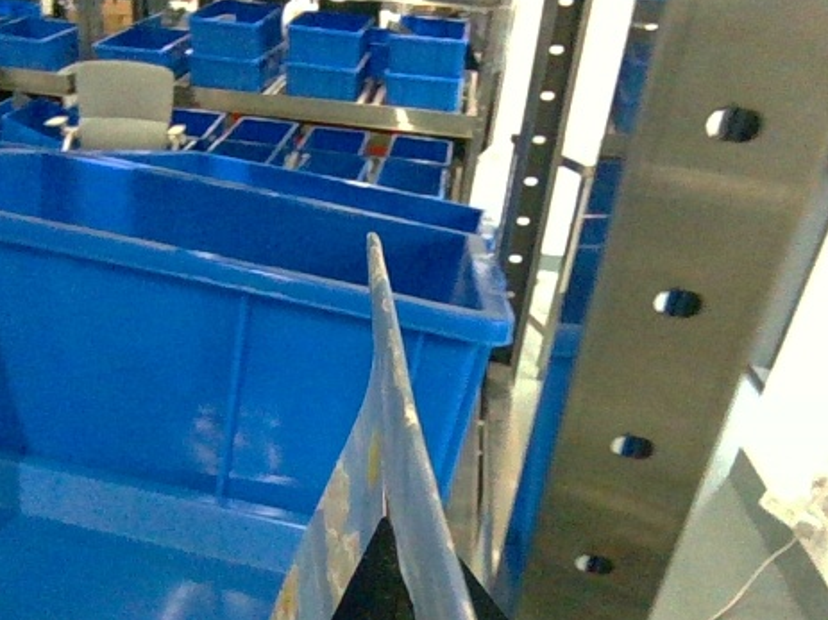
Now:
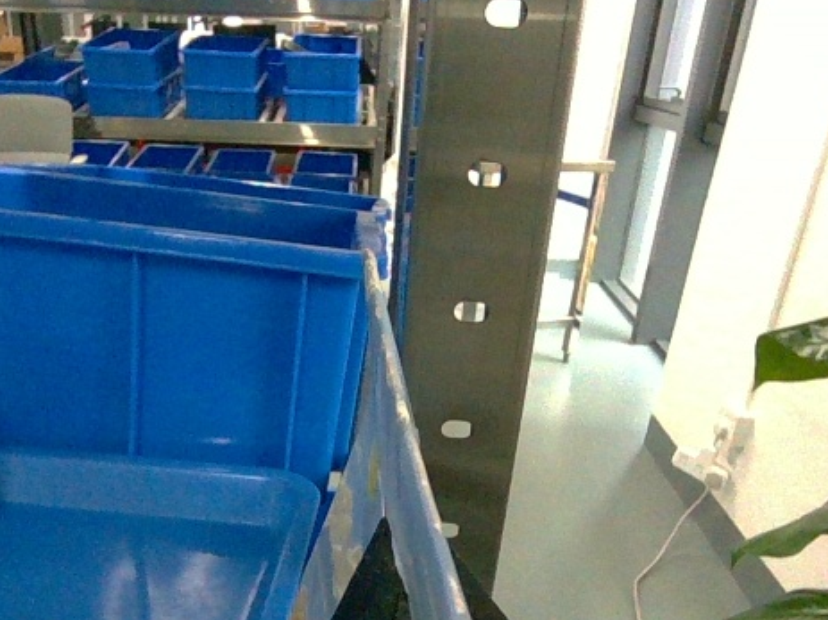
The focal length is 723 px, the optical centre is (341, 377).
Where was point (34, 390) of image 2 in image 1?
[126, 416]
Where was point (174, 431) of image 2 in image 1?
[262, 473]
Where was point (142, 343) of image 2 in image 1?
[239, 382]
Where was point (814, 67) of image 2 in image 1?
out of view
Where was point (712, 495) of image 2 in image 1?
[801, 544]
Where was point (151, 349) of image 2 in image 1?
[247, 388]
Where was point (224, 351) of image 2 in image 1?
[323, 398]
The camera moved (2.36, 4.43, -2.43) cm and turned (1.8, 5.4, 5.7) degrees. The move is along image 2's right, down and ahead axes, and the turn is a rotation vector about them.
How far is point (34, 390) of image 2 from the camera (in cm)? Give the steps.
Match in image 1: (126, 416)
Lens distortion: small
With the camera's turn undone = (126, 416) rotated by (-1.8, -5.4, -5.7) degrees = (55, 466)
Disparity in y = 466 - 390 = 76 px
Pixels from centre = 466 - 377 = 89 px
Depth = (focal length * move down - pixels from centre * move ahead) / disparity = (723 * 4.43 - 89 * (-2.43)) / 76 = (3202.89 - (-216.27)) / 76 = 3419.16 / 76 = 45.0 cm
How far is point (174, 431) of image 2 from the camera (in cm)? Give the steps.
Match in image 1: (262, 473)
Lens distortion: small
With the camera's turn undone = (262, 473) rotated by (-1.8, -5.4, -5.7) degrees = (203, 509)
Disparity in y = 509 - 431 = 78 px
Pixels from centre = 509 - 377 = 132 px
Depth = (focal length * move down - pixels from centre * move ahead) / disparity = (723 * 4.43 - 132 * (-2.43)) / 78 = (3202.89 - (-320.76)) / 78 = 3523.65 / 78 = 45.2 cm
